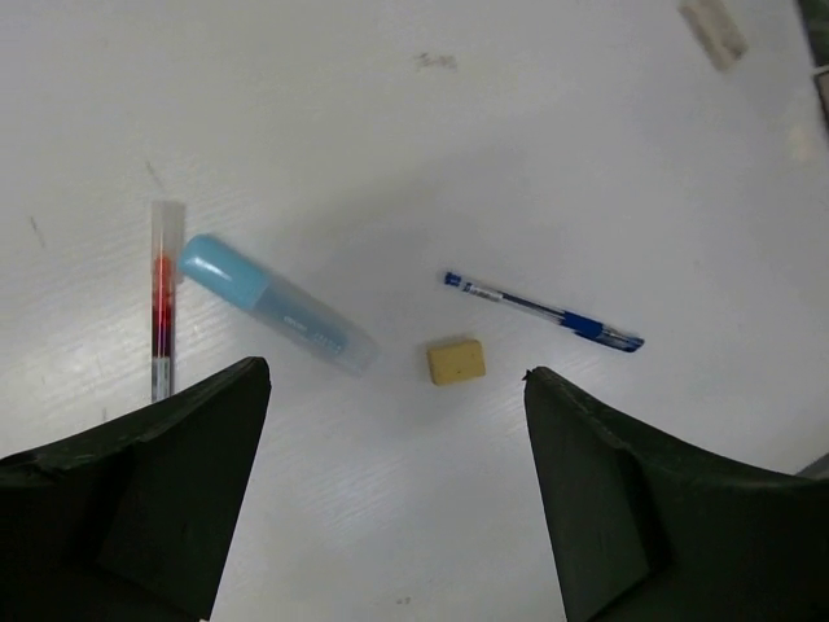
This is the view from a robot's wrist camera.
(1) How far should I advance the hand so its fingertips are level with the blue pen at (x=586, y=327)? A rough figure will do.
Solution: Roughly 127 millimetres ahead of the tips.
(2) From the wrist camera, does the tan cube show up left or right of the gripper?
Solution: Hmm, right.
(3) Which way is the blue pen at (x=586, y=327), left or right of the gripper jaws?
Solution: I'd say right.
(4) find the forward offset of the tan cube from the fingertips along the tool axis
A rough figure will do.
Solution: 94 millimetres.
